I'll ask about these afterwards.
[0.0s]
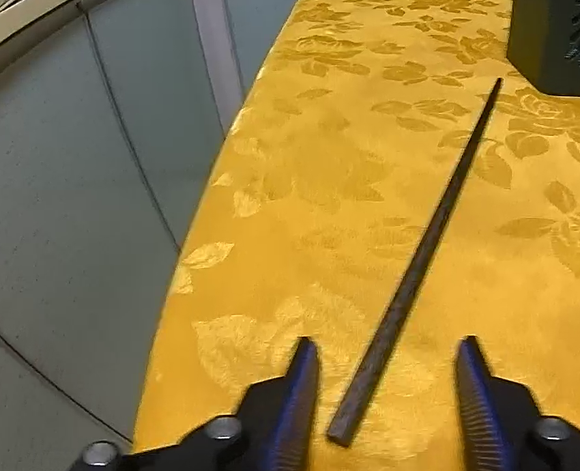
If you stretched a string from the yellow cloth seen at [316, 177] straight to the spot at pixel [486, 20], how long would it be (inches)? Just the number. 11.8
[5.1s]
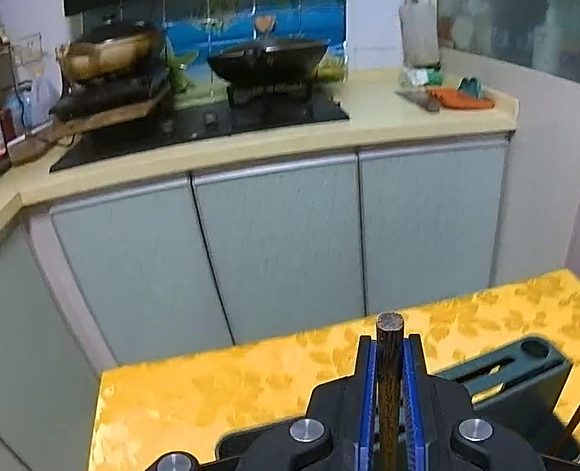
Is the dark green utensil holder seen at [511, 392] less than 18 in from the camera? Yes
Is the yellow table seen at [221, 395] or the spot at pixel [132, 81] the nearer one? yellow table seen at [221, 395]
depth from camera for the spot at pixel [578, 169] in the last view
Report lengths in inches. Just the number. 26.6
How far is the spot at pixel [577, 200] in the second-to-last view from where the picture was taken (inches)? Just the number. 6.2
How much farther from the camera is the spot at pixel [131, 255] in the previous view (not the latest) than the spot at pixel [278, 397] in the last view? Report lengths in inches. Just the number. 13.0
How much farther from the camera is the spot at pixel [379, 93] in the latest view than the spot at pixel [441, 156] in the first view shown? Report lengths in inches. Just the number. 37.6
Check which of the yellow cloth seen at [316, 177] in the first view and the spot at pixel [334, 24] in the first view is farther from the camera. spot at pixel [334, 24] in the first view
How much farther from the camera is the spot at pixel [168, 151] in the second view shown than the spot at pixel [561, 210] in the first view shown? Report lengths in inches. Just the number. 28.7
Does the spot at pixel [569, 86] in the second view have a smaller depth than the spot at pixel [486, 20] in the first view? No
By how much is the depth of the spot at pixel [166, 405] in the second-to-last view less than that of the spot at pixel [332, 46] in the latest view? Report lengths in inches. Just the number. 45.6
